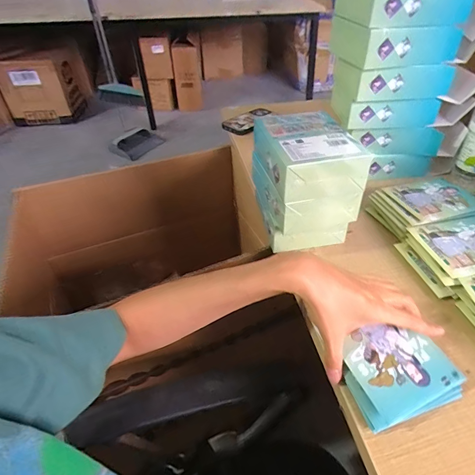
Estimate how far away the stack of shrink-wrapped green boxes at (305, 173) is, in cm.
52.6
